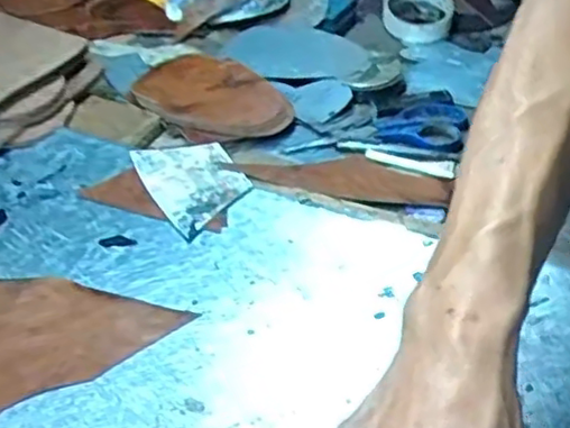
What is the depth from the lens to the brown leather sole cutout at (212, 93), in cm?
70.7
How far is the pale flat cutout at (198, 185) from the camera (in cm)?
58.9
